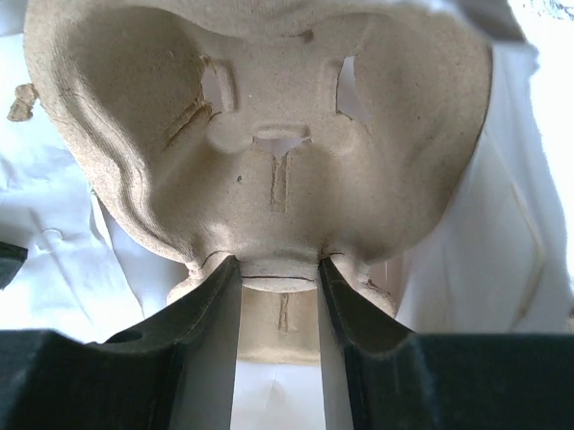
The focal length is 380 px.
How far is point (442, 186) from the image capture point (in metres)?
0.122

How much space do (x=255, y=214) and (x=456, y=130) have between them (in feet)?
0.259

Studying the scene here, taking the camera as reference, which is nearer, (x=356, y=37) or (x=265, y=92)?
(x=356, y=37)

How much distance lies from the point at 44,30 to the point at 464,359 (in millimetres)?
114

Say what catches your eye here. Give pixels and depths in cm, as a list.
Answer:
- moulded pulp cup carrier [275, 127]: 15.1 cm

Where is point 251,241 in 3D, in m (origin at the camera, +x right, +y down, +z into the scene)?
(-0.014, 0.010, 0.147)

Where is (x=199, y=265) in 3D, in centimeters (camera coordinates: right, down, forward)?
(-3.4, 2.0, 14.9)

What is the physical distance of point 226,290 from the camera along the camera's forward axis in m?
0.109

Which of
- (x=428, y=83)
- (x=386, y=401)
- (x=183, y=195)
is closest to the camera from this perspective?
(x=386, y=401)

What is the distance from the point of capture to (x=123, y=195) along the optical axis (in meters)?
0.124

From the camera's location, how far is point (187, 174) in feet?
0.472

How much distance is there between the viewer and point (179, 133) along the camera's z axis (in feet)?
0.455

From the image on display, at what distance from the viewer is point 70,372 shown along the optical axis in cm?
3.2

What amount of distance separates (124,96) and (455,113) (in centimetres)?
9.8

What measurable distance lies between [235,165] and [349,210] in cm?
5.0

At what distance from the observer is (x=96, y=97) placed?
4.13 inches

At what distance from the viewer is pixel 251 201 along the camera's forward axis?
15.2cm

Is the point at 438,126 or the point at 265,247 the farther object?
the point at 265,247
